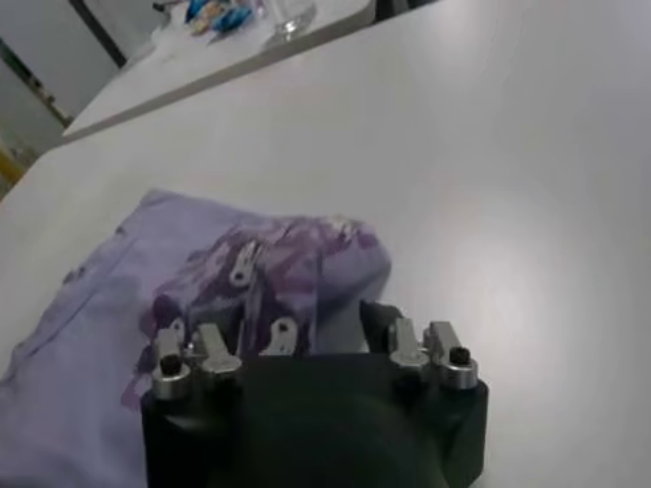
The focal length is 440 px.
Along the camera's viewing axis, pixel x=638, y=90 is 288mm out.
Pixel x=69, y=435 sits 269mm from the camera.
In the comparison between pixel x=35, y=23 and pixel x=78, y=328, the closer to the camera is pixel x=78, y=328.
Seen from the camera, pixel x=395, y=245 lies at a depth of 284mm.
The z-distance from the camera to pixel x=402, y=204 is 307mm.
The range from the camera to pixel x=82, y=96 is 1743mm.
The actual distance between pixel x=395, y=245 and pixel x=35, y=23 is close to 1917mm.
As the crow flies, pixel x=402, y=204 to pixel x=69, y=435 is 263mm.
